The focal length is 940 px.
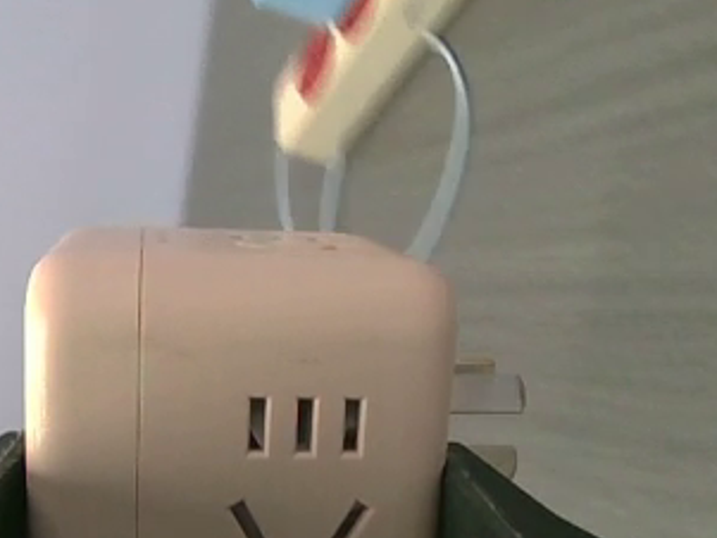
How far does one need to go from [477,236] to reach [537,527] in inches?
11.05

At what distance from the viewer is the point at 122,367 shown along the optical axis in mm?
115

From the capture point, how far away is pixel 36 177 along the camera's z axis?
2.492 feet

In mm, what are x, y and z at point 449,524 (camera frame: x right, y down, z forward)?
(12, 36, 129)

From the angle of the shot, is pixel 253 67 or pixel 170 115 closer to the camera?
pixel 253 67

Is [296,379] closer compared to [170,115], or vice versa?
[296,379]

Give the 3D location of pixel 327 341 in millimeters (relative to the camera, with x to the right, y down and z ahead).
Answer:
(-4, 9, 120)

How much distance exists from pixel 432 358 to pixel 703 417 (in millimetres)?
171

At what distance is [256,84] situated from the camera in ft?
2.133

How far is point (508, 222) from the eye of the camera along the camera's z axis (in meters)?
0.365

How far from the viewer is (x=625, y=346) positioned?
30.0 cm

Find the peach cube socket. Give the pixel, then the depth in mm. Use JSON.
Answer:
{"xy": [239, 470], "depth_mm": 119}

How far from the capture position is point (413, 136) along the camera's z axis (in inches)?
17.42

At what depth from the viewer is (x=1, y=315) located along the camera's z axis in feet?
2.440

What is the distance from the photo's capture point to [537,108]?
36.3 cm

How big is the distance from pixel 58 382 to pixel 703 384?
0.207 metres

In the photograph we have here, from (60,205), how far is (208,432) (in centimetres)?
69.4

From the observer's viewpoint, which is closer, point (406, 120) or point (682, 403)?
point (682, 403)
